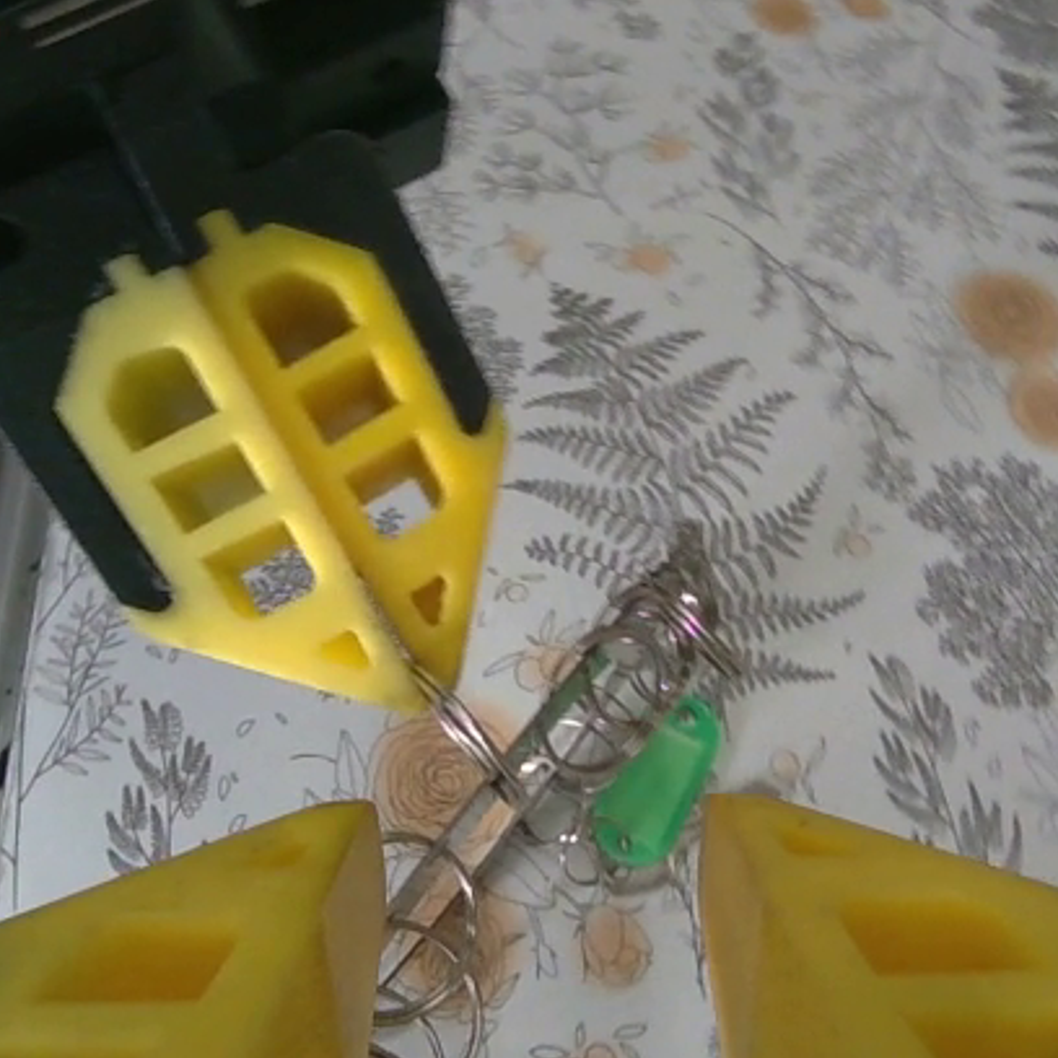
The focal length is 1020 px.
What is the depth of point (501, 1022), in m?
0.237
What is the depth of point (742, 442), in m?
0.325
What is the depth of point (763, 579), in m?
0.300
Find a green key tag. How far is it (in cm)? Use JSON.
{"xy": [641, 812], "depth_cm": 25.9}
